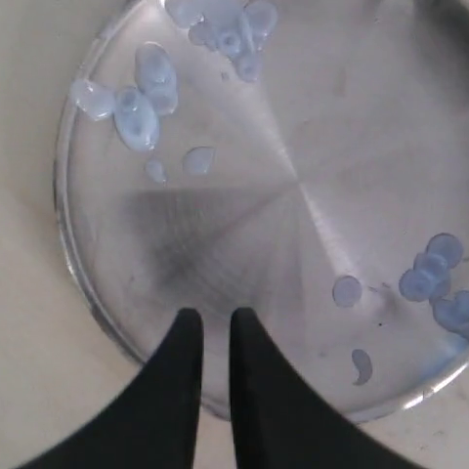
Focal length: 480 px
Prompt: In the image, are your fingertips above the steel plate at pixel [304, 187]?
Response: no

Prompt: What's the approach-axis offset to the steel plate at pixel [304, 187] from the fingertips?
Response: 10.1 cm

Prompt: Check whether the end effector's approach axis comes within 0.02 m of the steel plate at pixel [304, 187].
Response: no

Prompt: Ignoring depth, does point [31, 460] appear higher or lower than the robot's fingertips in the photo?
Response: lower

